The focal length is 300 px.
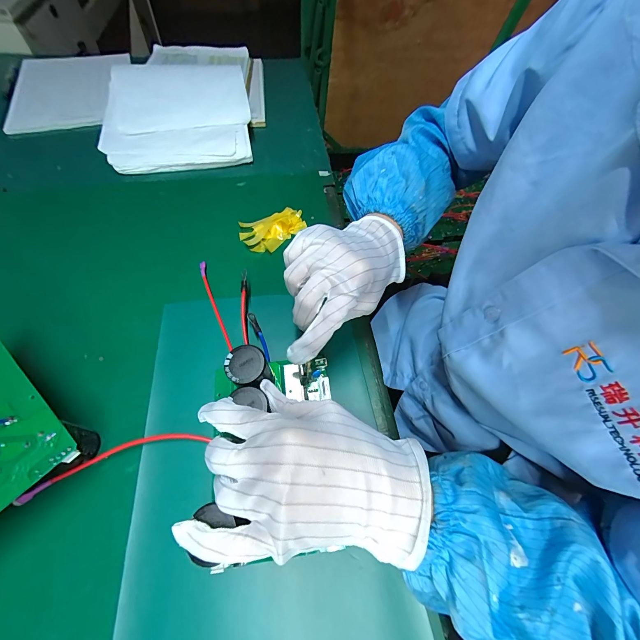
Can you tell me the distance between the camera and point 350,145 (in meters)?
0.957

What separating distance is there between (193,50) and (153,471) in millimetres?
843

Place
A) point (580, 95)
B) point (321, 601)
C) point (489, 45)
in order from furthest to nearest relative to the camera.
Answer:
1. point (489, 45)
2. point (321, 601)
3. point (580, 95)

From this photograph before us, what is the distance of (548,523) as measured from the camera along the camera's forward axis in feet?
0.666

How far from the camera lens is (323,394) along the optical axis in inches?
10.89

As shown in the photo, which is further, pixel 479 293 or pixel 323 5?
pixel 323 5

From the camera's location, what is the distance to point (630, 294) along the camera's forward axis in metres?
0.168

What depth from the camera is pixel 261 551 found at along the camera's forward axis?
0.569 feet

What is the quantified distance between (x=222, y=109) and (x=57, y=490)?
1.824 feet

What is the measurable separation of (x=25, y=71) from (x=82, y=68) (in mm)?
108

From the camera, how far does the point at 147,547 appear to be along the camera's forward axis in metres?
0.238

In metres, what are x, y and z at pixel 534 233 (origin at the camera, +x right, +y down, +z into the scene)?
(0.153, -0.062, 0.214)

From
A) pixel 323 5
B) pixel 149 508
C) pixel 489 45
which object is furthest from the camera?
pixel 489 45

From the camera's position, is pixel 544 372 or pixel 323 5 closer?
pixel 544 372

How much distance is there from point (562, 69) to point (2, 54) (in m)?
1.107

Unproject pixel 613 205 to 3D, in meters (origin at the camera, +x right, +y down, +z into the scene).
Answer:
(0.160, -0.062, 0.163)

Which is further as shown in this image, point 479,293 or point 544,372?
point 479,293

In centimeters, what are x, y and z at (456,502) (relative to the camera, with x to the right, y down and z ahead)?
(8.4, 11.3, 18.5)

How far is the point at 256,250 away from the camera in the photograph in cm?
40.7

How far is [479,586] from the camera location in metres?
0.166

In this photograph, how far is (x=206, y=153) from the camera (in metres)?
0.480

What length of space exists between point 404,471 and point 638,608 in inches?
6.18

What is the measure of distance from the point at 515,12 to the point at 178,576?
1.142m
